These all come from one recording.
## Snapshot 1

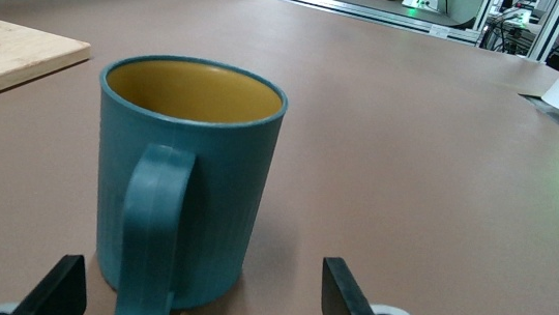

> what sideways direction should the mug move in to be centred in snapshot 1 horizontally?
right
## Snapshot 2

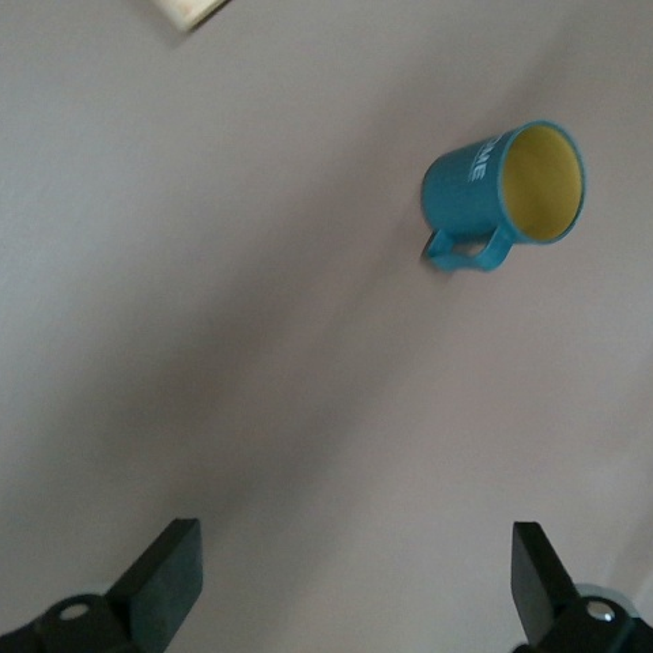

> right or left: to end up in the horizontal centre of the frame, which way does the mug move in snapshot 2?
left
